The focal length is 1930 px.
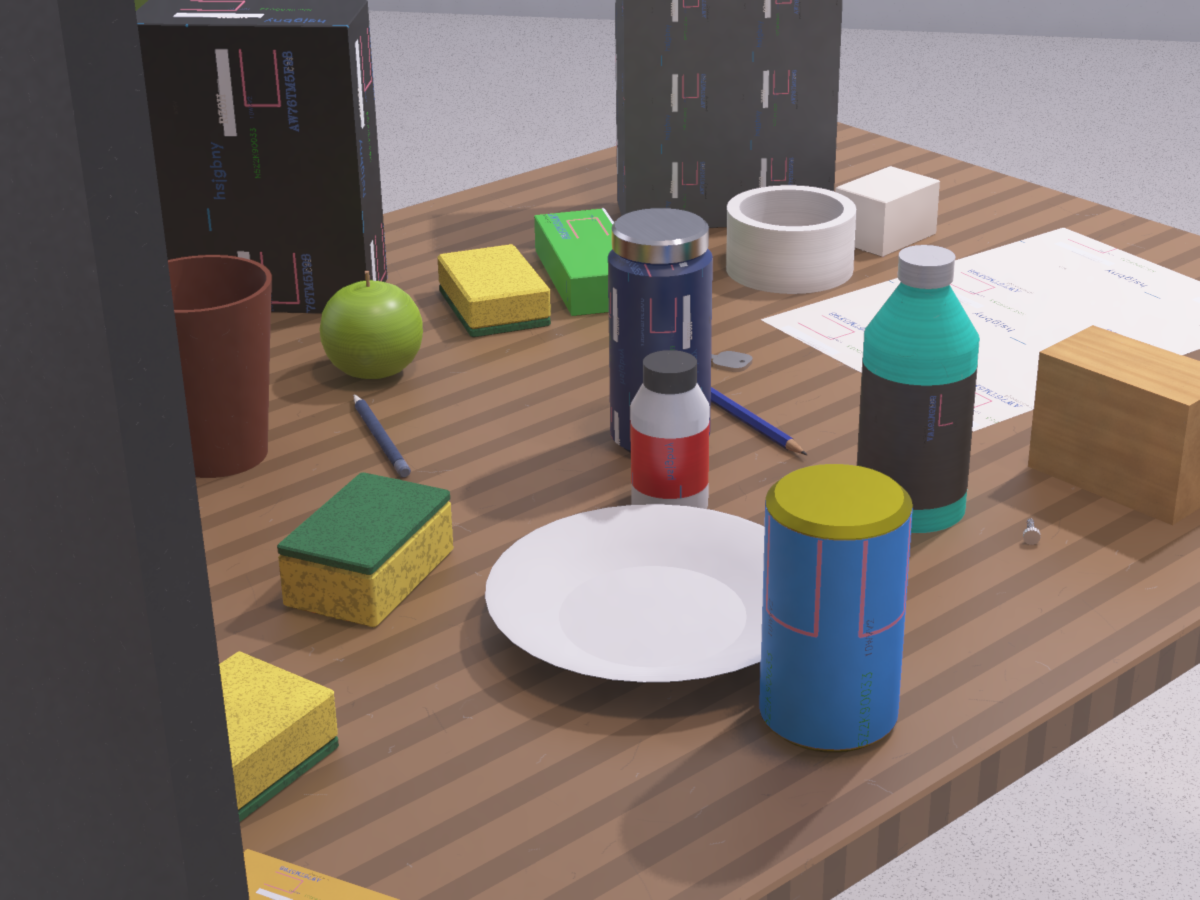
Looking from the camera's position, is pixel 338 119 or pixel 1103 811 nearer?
pixel 338 119

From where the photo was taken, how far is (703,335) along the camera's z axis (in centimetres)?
113.1

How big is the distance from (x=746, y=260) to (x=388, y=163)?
2.45 metres

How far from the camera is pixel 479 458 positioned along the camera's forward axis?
1166mm

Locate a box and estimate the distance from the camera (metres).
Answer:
(268,139), 1.305 metres

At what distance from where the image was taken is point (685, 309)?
1.11 metres

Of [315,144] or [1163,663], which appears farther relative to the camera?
[315,144]

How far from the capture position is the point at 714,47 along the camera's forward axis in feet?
4.70

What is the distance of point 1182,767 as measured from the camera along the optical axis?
2018 mm

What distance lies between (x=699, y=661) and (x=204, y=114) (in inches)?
22.49

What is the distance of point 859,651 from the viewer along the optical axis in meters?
0.87

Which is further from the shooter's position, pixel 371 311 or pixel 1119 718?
pixel 1119 718

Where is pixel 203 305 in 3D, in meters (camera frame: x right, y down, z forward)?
(-0.240, -0.088, 1.168)

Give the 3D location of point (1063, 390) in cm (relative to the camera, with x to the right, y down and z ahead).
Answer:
(26.6, -3.4, 110.7)

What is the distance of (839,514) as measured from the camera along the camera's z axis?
0.85 metres

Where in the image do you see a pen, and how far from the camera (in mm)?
(382, 438), 1175 mm

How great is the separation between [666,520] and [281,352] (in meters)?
0.37

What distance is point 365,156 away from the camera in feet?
4.36

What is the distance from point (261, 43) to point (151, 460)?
80.5cm
